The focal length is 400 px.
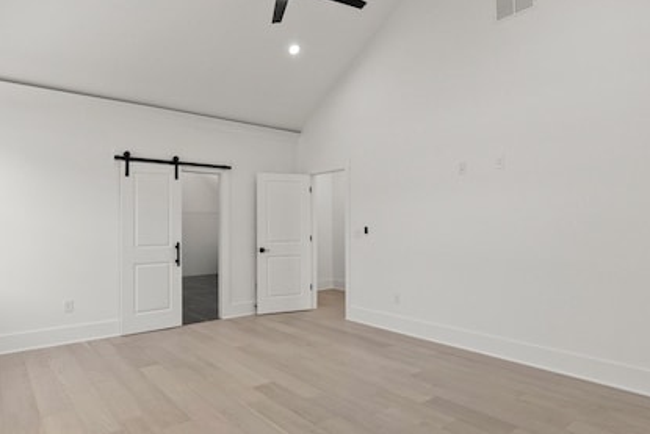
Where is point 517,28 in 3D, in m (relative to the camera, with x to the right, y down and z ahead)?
(1.90, -1.86, 3.93)

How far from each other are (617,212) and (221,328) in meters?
4.49

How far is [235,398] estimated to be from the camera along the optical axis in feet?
10.1

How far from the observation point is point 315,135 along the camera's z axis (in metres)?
6.36

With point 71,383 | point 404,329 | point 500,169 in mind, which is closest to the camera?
point 71,383

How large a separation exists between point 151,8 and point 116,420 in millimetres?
3739

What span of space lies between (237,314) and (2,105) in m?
3.76

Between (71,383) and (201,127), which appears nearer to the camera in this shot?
(71,383)

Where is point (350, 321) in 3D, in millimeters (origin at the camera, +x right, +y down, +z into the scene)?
(350, 1459, 5542)

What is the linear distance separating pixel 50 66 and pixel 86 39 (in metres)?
0.56

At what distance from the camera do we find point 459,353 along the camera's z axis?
4165 mm

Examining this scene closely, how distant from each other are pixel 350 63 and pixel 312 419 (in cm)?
469

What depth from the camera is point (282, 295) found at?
616 centimetres

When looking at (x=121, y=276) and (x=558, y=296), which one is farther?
(x=121, y=276)

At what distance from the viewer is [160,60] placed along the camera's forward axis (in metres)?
4.63

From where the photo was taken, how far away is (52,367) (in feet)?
12.5

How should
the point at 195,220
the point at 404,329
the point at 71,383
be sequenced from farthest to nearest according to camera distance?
the point at 195,220
the point at 404,329
the point at 71,383

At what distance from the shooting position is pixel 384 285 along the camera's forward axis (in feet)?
17.0

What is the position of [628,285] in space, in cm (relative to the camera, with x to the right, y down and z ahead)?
(248, 56, 324)

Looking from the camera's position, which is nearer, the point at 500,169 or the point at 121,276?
the point at 500,169

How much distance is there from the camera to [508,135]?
13.1 feet

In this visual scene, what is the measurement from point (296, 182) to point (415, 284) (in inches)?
101

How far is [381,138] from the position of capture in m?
5.29
